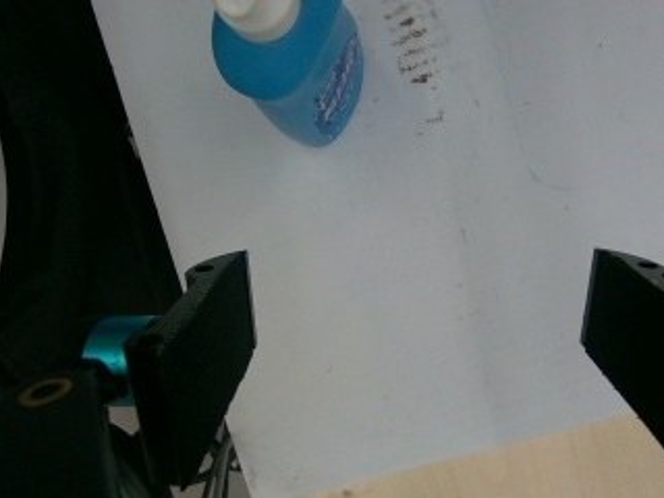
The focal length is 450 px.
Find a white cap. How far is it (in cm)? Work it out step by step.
Position in the image: (247, 21)
Edge pixels: (225, 20), (293, 20)
Size in the image = 293 − 225 = 68 px
True size ≈ 2.7 cm
Depth = focal length × true size / size in the image = 450 × 2.7 / 68 = 17.9 cm
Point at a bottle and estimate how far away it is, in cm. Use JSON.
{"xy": [287, 50], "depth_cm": 19.5}
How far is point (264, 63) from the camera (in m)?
0.20
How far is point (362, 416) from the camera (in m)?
0.38
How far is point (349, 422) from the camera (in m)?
0.38
